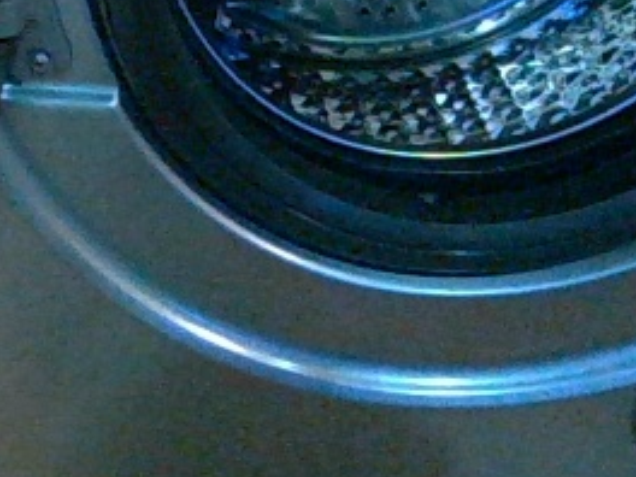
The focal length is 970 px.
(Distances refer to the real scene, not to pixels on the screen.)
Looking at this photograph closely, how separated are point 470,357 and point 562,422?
7.2 cm

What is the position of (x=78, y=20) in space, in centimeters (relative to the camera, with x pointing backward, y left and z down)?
(-41.7, 10.7, -9.8)

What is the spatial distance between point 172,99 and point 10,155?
8.3cm

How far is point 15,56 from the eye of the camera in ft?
1.38

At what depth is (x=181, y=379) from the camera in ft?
1.79

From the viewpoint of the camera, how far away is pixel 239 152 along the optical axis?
48.4 centimetres

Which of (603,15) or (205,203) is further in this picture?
(603,15)

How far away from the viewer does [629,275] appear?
52.7 cm

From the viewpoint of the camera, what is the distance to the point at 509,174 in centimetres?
56.0

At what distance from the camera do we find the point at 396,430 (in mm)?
579

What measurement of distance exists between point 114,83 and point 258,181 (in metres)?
0.10

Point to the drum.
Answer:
[463,25]

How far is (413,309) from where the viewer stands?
532 mm

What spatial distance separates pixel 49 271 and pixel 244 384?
0.431ft

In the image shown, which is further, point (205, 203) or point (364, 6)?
point (364, 6)

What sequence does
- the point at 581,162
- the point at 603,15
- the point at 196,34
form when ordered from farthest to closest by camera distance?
the point at 603,15 > the point at 581,162 > the point at 196,34

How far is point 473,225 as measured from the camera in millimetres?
537

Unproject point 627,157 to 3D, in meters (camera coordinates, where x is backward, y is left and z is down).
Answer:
(-0.548, -0.162, -0.044)
